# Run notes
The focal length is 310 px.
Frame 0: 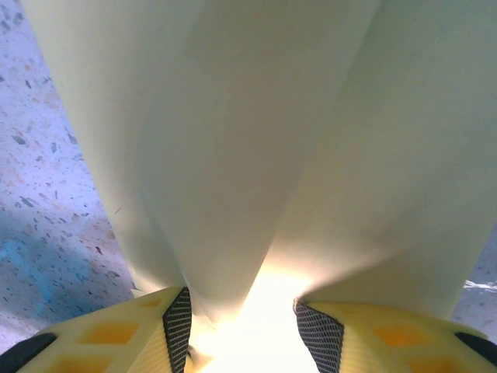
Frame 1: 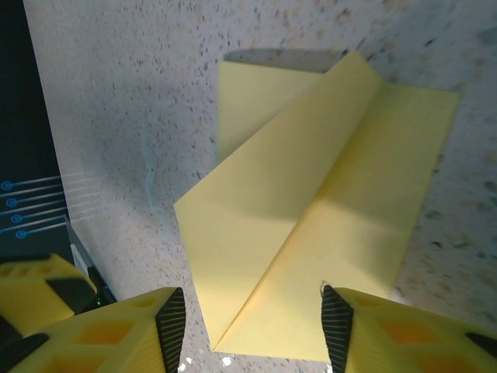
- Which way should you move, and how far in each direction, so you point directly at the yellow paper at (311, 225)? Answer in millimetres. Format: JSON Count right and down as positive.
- {"right_mm": 22, "down_mm": -9}
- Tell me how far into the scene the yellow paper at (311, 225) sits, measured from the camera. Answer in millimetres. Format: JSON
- {"estimate_mm": 116}
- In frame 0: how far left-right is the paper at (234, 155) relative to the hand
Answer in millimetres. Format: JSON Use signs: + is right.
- {"right_mm": -5}
